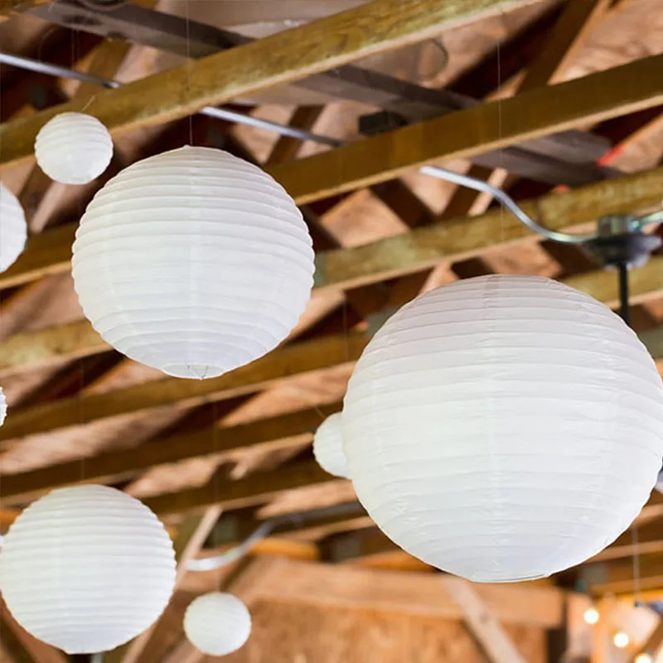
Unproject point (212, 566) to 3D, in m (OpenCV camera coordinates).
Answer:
(-0.72, 1.42, 14.70)

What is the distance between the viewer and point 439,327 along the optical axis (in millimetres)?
3796

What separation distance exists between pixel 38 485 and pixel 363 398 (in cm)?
898

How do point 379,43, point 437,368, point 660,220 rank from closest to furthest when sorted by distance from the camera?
point 437,368, point 379,43, point 660,220

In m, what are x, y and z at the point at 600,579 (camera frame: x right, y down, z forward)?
(1.94, 1.79, 17.54)

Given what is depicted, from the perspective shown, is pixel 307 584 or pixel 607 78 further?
pixel 307 584

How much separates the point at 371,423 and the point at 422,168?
419cm

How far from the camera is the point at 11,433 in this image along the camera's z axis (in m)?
11.6

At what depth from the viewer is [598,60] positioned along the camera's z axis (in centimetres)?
940

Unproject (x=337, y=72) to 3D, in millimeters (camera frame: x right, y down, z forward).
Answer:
(19, -785, 7384)

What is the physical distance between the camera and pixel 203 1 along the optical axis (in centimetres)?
657

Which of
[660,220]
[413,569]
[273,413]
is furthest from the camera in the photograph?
[413,569]

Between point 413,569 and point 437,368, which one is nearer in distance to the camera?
point 437,368

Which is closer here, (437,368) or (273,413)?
(437,368)

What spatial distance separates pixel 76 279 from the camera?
4599mm

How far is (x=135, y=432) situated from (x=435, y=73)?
5.98m

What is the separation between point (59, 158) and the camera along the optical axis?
640cm

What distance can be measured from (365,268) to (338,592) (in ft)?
23.9

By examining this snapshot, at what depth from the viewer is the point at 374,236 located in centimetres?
1144

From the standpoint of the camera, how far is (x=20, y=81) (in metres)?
9.23

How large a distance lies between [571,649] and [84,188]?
834 centimetres

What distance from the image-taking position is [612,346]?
151 inches

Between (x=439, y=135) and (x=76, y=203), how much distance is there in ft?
8.79
